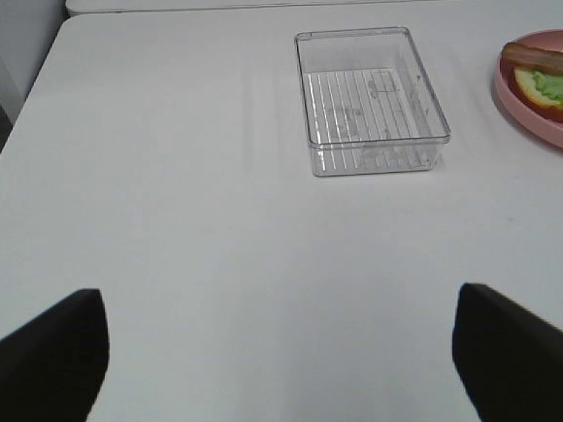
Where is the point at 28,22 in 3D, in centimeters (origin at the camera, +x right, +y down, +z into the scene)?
(-31.4, -23.4, 59.1)

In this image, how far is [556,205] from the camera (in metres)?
0.452

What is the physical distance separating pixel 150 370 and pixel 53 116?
1.079 feet

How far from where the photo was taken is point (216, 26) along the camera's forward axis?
2.140ft

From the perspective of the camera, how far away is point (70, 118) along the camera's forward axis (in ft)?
1.762

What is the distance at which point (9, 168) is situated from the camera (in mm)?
492

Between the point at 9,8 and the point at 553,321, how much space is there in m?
0.639

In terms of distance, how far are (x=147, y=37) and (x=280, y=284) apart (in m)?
0.417

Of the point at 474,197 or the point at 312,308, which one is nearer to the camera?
the point at 312,308

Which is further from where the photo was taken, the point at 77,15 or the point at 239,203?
the point at 77,15

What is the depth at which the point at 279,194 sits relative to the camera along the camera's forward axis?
18.28 inches

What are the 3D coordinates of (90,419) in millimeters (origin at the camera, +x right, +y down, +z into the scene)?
(-132, 144, 339)

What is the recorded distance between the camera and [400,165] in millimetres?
478

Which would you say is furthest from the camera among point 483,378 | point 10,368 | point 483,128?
point 483,128

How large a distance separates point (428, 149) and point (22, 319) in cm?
38.3

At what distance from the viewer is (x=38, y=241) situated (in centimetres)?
43.4

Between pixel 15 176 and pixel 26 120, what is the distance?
0.283 feet

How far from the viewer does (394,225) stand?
440 millimetres

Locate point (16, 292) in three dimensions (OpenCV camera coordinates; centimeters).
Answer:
(-22.0, 6.7, 40.2)

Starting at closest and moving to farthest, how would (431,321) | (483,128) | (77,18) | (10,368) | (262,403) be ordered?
(10,368), (262,403), (431,321), (483,128), (77,18)

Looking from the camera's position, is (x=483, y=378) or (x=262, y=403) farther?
(x=262, y=403)

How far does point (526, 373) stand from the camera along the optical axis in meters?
0.092

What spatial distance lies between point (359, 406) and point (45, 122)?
440 millimetres
